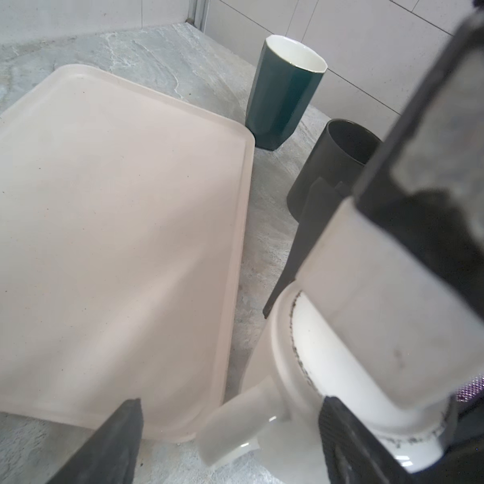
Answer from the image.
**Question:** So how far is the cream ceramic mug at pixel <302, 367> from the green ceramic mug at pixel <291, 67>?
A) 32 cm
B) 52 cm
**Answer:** A

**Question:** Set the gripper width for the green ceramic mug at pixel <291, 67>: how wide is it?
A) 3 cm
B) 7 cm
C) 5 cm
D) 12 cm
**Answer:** B

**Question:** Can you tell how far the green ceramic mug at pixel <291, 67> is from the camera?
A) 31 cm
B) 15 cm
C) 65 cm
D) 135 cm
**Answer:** A

